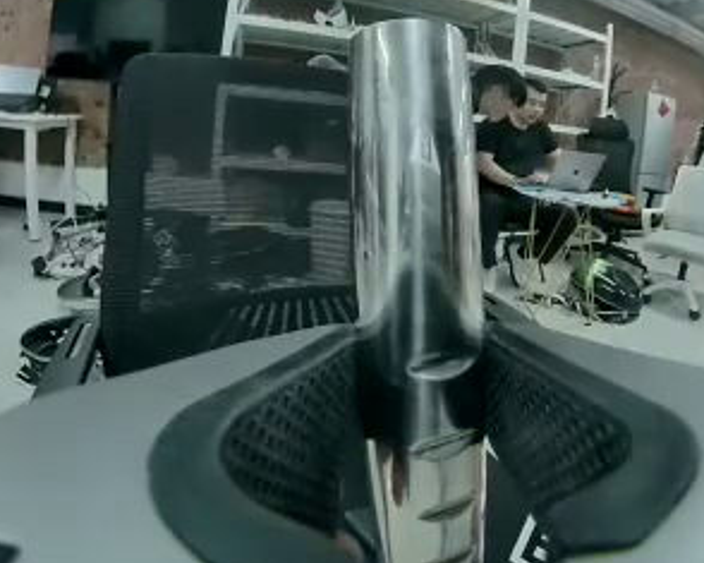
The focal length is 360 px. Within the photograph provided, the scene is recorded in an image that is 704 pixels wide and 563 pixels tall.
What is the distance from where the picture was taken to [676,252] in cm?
174.2

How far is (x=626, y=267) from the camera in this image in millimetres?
2388

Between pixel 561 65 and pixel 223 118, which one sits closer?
pixel 223 118

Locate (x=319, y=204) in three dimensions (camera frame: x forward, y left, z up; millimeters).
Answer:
(519, 48, 107)

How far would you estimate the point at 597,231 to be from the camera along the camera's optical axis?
2557mm

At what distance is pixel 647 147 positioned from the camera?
298.3cm

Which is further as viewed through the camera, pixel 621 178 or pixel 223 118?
pixel 621 178

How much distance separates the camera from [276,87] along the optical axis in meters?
0.48

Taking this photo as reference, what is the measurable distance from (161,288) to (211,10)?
235.2 cm

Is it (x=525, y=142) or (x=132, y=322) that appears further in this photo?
(x=525, y=142)

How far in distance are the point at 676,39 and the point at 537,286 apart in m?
4.92

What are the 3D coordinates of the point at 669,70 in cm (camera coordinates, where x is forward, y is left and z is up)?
(331.5, -447.6, 264.6)

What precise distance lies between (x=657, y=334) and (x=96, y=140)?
393.9 centimetres

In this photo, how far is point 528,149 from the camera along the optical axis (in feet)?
6.19

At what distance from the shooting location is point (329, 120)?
514 millimetres

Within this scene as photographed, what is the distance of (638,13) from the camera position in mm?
2740

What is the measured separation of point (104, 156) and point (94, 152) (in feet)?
0.28
